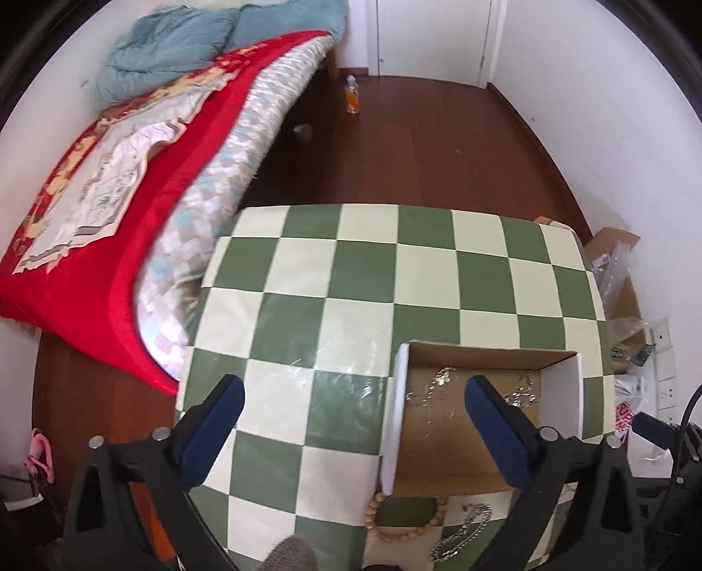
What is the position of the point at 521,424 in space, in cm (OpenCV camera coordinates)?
(5.6, 4.2, 6.9)

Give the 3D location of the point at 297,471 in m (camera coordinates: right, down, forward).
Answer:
(-0.055, 0.172, 0.223)

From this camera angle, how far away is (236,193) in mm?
432

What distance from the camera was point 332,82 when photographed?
150.4cm

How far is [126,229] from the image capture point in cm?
30.0

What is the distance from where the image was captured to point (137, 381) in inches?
27.14

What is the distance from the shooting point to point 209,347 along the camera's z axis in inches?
11.04

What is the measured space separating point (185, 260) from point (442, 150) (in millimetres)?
1181

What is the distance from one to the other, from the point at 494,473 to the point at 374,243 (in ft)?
0.981

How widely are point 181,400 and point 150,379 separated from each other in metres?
0.192

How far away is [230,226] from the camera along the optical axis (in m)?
0.355

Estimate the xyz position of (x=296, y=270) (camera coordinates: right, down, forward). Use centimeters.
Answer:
(-6.8, -3.3, 31.7)

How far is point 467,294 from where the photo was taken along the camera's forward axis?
0.292 metres

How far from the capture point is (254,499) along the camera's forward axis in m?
0.208

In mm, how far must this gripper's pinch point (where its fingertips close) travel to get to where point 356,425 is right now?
143

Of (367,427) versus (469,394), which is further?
(367,427)

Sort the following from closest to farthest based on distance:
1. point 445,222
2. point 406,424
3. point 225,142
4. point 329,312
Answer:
point 406,424
point 329,312
point 445,222
point 225,142

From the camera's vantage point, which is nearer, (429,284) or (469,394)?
(469,394)

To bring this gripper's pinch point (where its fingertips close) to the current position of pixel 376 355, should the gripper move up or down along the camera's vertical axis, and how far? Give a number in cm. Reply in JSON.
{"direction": "down", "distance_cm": 2.4}

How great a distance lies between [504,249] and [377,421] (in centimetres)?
26.7

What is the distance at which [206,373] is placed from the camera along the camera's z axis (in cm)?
26.8

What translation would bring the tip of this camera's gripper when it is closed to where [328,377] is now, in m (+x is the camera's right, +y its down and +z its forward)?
(-0.025, 0.046, 0.133)

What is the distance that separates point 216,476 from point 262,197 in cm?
100.0

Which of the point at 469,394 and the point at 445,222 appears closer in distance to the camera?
the point at 469,394

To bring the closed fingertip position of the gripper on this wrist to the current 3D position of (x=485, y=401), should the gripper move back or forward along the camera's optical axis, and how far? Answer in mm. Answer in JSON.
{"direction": "back", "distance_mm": 43}

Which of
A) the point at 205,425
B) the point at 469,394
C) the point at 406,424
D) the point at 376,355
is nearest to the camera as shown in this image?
the point at 205,425

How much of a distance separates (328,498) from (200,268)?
13.83 inches
